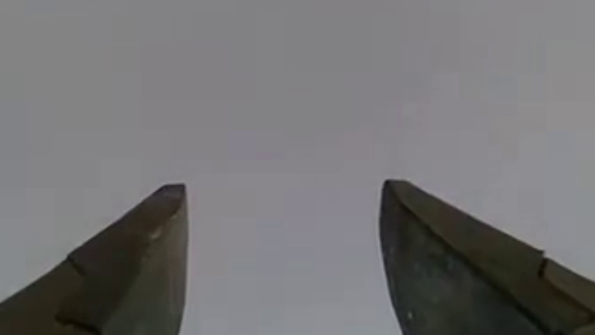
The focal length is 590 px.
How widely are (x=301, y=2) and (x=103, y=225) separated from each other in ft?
0.372

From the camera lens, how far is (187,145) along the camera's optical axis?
21.2cm

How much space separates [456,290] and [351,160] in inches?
4.80

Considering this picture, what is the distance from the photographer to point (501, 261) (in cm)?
7.6

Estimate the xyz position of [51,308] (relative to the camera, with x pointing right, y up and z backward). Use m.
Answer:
(-0.026, -0.015, -0.061)

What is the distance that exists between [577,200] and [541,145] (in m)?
0.021

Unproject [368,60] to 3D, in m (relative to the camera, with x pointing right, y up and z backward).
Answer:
(0.023, 0.035, -0.195)

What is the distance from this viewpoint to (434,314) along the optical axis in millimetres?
91

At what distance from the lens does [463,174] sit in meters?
0.201

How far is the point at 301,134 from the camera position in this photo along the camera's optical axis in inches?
8.07

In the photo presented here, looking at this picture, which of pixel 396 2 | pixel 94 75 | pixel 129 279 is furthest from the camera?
pixel 94 75

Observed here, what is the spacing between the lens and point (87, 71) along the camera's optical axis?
21.1 cm

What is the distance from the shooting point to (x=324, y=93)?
20.0 centimetres

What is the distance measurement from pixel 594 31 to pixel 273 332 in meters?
0.147

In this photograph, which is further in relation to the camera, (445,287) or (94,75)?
(94,75)

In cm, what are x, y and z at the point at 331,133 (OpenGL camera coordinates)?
(1.1, 1.2, -20.3)

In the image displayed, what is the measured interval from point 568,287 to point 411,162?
0.133 meters

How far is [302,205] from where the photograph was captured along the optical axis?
21.1 centimetres

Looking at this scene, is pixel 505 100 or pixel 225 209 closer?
pixel 505 100

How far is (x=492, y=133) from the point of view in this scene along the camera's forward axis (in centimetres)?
19.6

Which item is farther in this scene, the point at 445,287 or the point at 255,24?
the point at 255,24

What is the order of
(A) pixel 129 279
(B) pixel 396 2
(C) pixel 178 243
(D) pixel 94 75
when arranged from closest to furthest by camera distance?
1. (A) pixel 129 279
2. (C) pixel 178 243
3. (B) pixel 396 2
4. (D) pixel 94 75
